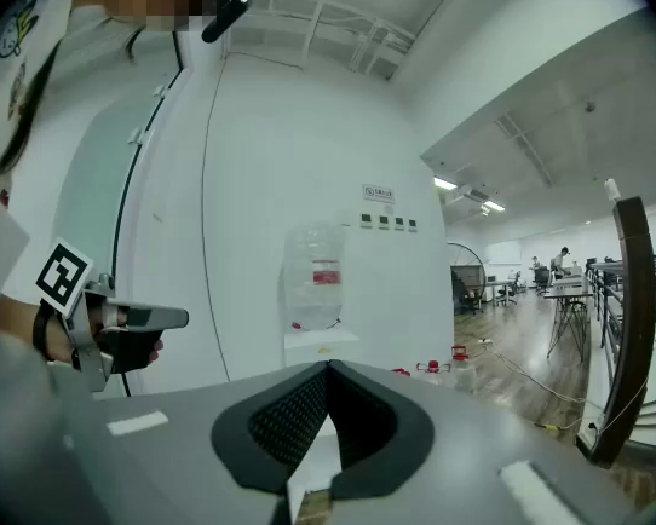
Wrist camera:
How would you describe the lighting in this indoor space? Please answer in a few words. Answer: Bright, with ceiling lights on
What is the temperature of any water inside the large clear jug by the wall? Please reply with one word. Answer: Unknown
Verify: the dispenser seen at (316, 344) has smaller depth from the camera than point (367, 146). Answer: Yes
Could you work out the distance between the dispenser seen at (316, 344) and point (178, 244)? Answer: Roughly 81.6 cm
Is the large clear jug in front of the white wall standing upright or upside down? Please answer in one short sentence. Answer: The jug is upside down, with its neck pointing downwards.
